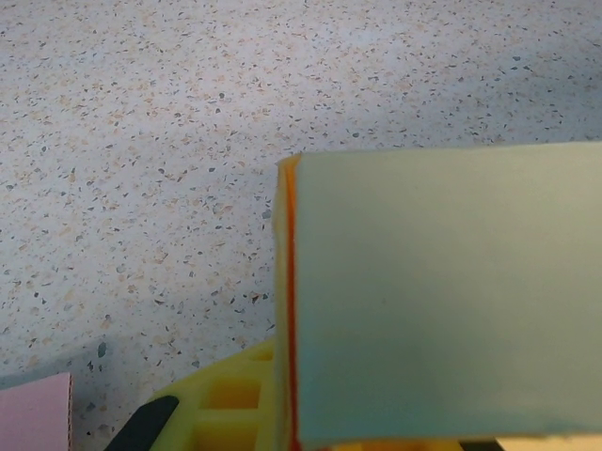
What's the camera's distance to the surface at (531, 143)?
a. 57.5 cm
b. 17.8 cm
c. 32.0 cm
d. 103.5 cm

b

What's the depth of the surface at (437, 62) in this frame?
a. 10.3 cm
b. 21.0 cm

b

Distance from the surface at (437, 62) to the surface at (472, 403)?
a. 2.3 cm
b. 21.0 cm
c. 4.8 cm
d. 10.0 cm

b

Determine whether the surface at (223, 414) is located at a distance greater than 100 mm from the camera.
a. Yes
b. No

b

